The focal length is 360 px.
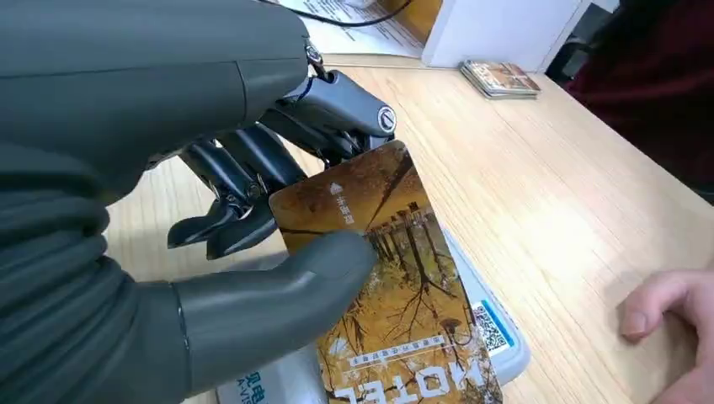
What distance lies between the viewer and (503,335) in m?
0.15

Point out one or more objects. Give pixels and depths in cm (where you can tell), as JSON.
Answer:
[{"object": "card", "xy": [396, 279]}, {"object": "sensor", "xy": [497, 337], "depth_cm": 15.2}]

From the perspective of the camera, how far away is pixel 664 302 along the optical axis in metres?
0.20

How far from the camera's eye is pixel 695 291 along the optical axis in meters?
0.20

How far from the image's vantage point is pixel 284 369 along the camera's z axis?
0.12 metres

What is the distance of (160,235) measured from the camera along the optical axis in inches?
6.58

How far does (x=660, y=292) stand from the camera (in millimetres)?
200
